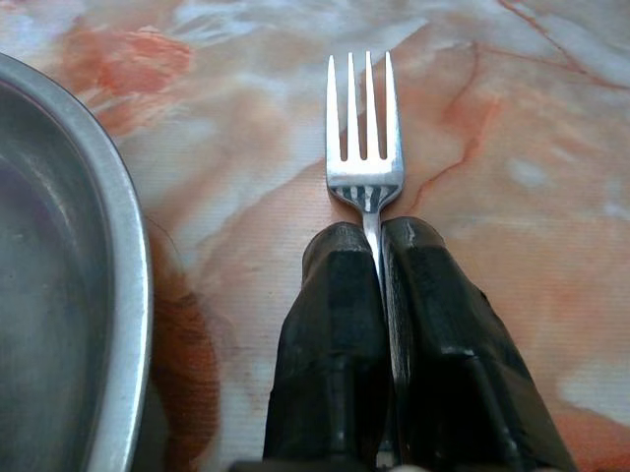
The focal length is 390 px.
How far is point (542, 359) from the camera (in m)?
0.094
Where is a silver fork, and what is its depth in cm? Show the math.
Location: (368, 182)
Edge pixels: (326, 169), (404, 169)
Apparent span = 404 - 326 = 78 px
True span ≈ 2.5 cm
Distance = focal length * true span / apparent span = 390 * 2.5 / 78 = 12.5 cm
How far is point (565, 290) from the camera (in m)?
0.106
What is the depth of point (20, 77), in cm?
9.3
